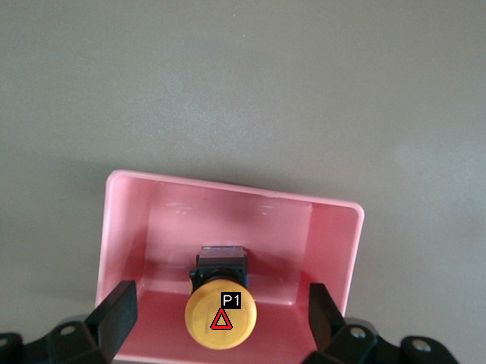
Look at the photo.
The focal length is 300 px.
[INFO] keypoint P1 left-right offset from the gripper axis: left: 0.2 cm
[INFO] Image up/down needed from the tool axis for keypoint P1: down
